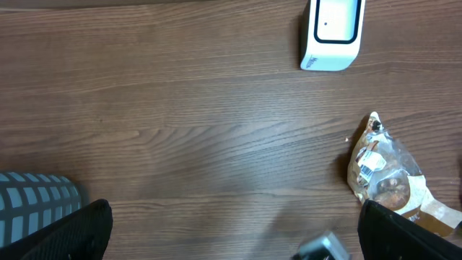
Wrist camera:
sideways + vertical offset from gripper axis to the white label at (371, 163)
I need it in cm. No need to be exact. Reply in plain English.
To line the gripper up with the white label at (371, 163) in its own frame, it should move 23 cm to the right and 14 cm down.

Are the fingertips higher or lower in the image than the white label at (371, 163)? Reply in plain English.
The fingertips are lower in the image.

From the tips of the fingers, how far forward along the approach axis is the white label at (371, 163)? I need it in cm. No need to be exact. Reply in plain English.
Depth-wise, along the approach, the white label at (371, 163) lies in front of the fingers by 25 cm.

